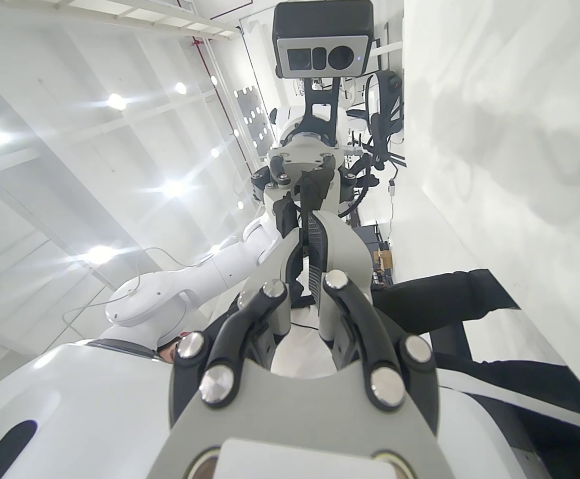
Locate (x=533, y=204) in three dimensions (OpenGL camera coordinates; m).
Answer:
(0.165, 0.024, -0.139)

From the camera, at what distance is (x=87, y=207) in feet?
12.621

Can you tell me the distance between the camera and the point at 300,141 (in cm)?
21.4

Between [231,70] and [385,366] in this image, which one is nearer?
[385,366]

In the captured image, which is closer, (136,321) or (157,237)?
(136,321)

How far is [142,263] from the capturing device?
4626 millimetres

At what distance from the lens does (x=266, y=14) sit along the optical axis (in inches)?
196.86

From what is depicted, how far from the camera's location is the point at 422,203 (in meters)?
2.234

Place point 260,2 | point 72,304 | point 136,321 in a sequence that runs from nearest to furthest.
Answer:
point 136,321 < point 72,304 < point 260,2

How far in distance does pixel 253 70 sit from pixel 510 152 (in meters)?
7.086

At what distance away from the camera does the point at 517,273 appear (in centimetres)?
16.6

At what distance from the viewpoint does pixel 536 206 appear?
0.451 feet

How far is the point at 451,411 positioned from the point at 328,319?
230 millimetres

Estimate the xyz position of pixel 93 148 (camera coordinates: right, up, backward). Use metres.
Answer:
(-3.173, 1.491, -3.763)

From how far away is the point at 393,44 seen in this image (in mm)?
2015

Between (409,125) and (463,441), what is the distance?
403mm

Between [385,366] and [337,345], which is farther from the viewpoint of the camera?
[337,345]

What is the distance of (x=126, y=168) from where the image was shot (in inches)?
164.39

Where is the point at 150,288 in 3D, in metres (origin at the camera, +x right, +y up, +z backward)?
(-0.268, -0.092, -0.456)

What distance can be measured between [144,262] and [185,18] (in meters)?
5.055

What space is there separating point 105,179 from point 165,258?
5.669ft

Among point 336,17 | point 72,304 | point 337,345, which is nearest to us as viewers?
point 337,345

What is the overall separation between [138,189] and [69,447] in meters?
4.990
